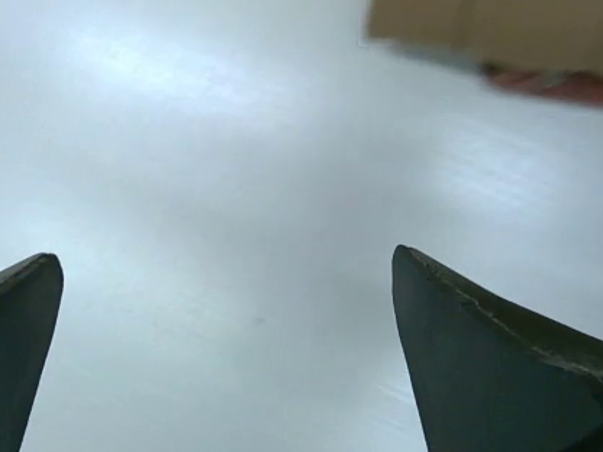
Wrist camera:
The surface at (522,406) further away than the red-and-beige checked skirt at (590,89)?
no
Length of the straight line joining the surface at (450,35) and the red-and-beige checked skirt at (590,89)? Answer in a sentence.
A straight line from the surface at (450,35) to the red-and-beige checked skirt at (590,89) would be 2.9 inches long.
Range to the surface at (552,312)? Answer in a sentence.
The depth at the surface at (552,312) is 11.5 inches.
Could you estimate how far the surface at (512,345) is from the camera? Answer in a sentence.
The camera sees the surface at (512,345) at a depth of 3.5 inches.
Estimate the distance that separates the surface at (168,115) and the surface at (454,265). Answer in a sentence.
A straight line from the surface at (168,115) to the surface at (454,265) would be 6.8 inches long.
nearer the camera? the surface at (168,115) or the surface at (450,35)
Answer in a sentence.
Out of the surface at (168,115) and the surface at (450,35), closest to the camera is the surface at (450,35).
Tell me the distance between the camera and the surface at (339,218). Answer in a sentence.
The camera's distance to the surface at (339,218) comes out to 12.1 inches.
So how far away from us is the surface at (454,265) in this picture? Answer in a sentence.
The depth at the surface at (454,265) is 11.8 inches.
